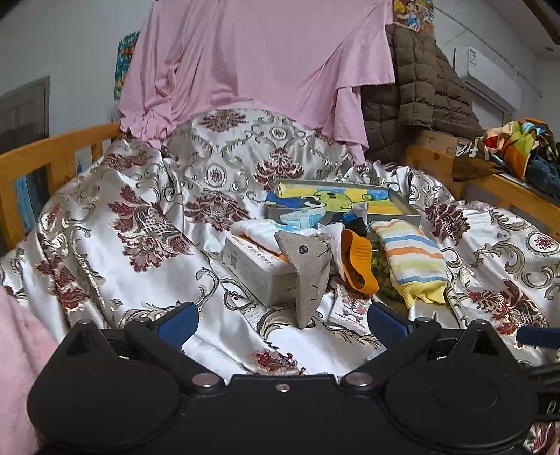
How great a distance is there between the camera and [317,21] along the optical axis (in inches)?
37.65

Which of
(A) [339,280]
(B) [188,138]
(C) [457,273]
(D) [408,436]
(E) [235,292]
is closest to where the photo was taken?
(D) [408,436]

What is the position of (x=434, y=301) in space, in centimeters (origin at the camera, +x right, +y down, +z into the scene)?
(22.9, 9.0, 34.3)

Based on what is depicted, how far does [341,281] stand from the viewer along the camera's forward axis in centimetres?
36.7

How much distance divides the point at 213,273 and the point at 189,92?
1.047 m

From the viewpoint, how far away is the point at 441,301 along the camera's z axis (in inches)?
13.25

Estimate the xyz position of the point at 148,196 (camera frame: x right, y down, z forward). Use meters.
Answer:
(-0.233, -0.077, 0.405)

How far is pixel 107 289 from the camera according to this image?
0.215 m

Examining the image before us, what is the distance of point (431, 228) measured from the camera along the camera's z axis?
55.9 cm

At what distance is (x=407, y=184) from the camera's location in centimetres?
74.2

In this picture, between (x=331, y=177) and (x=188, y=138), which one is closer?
(x=188, y=138)

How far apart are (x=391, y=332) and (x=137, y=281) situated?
0.264m

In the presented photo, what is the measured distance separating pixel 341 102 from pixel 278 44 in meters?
0.473

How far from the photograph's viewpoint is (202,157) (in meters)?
0.695

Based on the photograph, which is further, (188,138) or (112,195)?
(188,138)

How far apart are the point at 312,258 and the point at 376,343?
0.452ft

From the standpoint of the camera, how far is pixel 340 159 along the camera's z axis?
2.809 ft

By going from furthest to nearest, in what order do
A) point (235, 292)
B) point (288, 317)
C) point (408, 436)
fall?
point (235, 292) > point (288, 317) > point (408, 436)

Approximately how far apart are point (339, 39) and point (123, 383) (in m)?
1.465

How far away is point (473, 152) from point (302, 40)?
95.2 cm

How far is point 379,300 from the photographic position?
0.362 metres

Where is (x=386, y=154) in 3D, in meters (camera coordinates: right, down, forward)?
(0.406, -0.343, 0.932)
